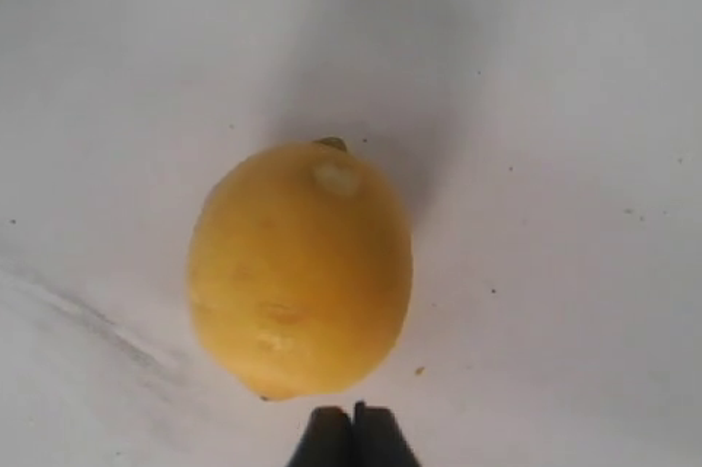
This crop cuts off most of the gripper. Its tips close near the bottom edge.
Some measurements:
How big is the sideways gap from the hand to the lemon at (302, 274), and which way in mm? Leave out the unit. Count left as positive. -> 10
Am I supposed to move up or down in my camera frame to point at the lemon at (302, 274)? -> up
How far in front of the tool tip does the lemon at (302, 274) sit along the gripper's axis, ignoring sideways offset in mm? Leave out the unit. -> 46
